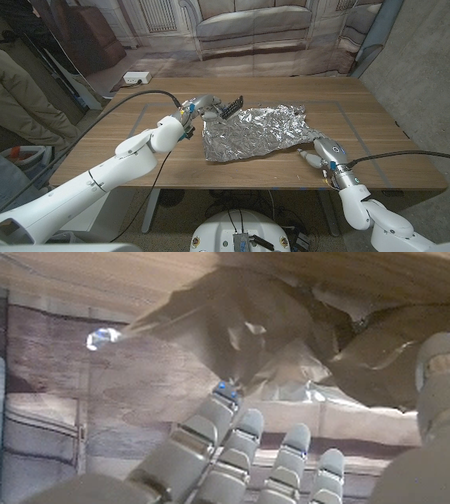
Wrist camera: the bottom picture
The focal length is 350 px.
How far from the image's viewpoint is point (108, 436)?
0.75 meters

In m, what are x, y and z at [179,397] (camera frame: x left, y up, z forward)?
(0.084, -0.040, 0.735)

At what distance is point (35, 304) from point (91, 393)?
165 millimetres

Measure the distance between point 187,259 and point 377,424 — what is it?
61.2 centimetres

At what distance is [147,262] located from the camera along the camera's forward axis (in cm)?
28.8

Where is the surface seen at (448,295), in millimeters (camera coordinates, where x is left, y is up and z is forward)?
(-125, 43, 187)

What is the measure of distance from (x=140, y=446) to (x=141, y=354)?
16.8 cm

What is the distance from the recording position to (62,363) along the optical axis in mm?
758

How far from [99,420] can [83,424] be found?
3.2 cm

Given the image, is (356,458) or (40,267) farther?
(356,458)

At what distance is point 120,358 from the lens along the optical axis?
753 mm

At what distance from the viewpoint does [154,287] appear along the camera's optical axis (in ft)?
1.23

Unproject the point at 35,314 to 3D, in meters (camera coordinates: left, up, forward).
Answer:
(0.330, 0.095, 0.736)

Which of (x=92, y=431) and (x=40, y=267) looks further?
(x=92, y=431)

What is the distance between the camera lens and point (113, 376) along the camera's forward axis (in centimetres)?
75.4

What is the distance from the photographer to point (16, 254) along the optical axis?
38.1 centimetres

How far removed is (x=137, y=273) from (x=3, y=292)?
510 mm

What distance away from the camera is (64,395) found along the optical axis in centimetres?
76.1

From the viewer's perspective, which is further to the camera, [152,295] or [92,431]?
[92,431]

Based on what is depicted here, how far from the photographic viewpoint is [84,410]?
0.76 meters

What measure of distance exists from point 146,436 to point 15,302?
0.31 metres
